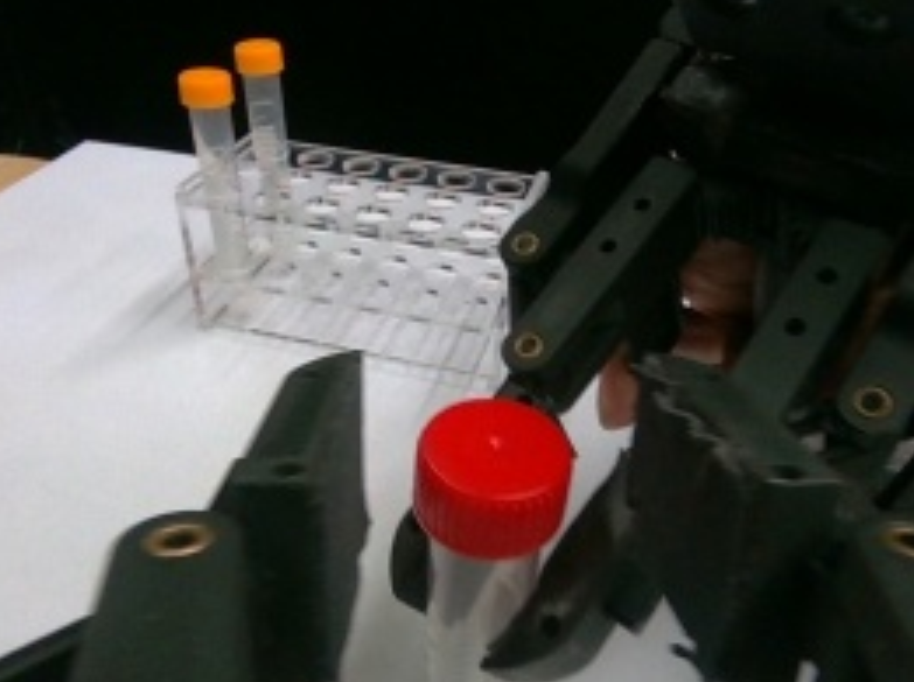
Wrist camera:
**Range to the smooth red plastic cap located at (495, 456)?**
10.0 centimetres

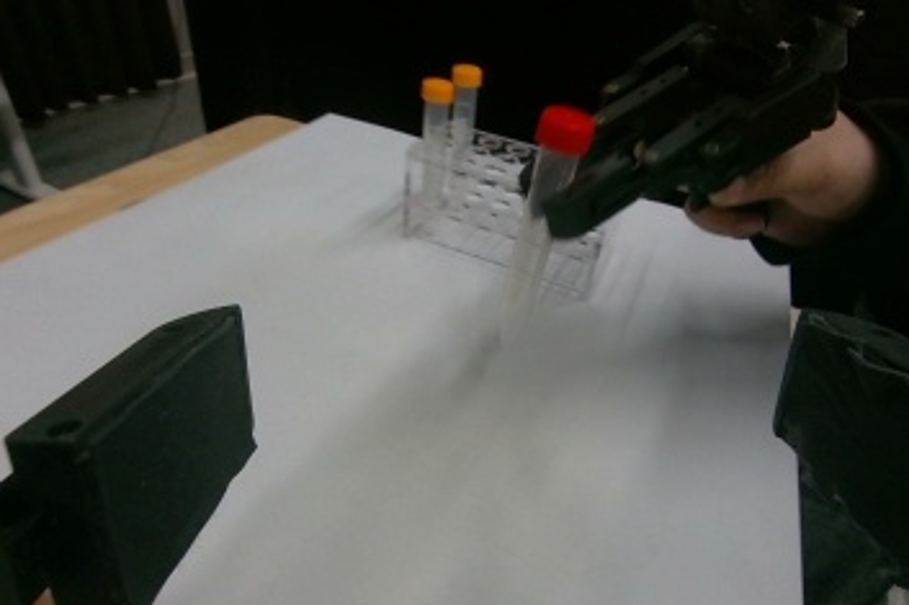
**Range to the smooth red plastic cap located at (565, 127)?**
21.1 centimetres

